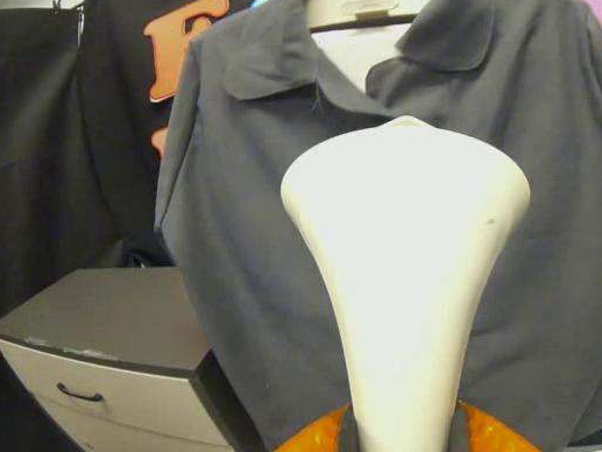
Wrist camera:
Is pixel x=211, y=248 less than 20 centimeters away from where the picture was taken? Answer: No.
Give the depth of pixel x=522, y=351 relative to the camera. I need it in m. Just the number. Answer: 0.296
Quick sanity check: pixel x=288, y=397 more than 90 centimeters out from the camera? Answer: No.
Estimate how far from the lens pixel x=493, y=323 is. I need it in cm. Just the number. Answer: 29.9
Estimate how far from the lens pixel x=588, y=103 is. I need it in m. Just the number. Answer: 0.240
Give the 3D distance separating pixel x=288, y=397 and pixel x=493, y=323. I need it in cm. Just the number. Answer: 23.4
